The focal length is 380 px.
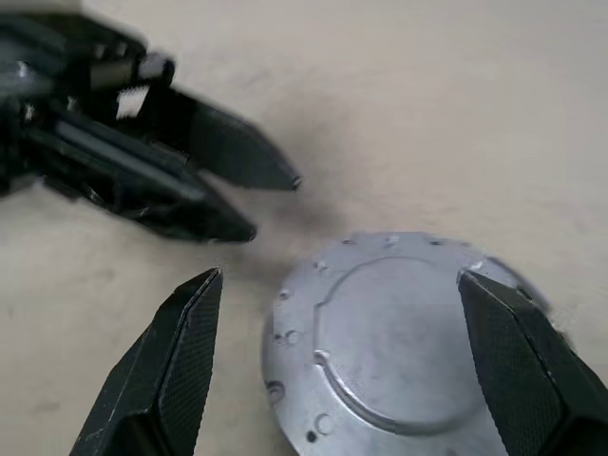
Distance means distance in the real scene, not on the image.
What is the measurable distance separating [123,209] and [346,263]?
0.08 m

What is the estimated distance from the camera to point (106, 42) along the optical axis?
0.12 meters

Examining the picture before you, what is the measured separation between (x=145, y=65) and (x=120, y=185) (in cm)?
5.2

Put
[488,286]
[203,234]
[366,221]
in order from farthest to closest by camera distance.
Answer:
[366,221] > [203,234] > [488,286]

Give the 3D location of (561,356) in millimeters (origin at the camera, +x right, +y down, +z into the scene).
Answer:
(49, 24, 69)

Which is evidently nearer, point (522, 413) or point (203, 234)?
point (522, 413)

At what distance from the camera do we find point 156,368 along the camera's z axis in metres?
0.07

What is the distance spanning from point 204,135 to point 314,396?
107 millimetres

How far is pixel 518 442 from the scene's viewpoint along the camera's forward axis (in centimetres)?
7.1

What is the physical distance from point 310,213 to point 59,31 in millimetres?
119

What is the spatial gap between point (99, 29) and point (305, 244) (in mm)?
114

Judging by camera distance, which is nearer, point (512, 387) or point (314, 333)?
point (512, 387)

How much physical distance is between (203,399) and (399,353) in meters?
0.06

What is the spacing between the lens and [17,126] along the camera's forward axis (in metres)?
0.11

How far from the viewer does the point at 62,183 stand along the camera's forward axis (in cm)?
12.7

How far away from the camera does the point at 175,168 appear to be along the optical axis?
0.356 ft

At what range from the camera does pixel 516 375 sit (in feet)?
0.24

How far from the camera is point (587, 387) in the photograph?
6.3 centimetres

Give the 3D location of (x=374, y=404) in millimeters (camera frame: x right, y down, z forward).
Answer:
(20, 47, 98)

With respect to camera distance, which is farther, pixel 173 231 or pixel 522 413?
pixel 173 231

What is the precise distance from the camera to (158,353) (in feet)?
0.23

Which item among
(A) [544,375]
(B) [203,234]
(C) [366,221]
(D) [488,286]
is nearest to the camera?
(A) [544,375]

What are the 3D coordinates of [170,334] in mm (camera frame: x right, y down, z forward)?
(-24, 21, 71)
